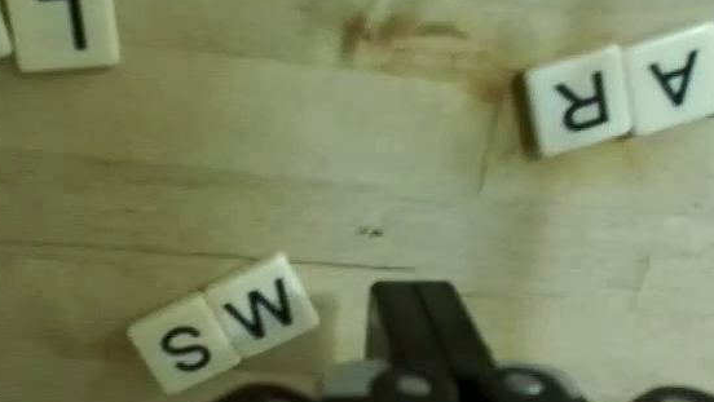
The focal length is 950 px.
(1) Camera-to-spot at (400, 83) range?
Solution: Roughly 19.0 cm.
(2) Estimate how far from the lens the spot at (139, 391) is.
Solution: Roughly 20.6 cm.
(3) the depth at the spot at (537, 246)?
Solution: Roughly 21.0 cm.
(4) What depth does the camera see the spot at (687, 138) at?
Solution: Roughly 20.7 cm.
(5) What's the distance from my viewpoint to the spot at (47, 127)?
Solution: Roughly 18.0 cm.
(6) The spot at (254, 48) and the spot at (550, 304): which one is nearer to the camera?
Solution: The spot at (254, 48).
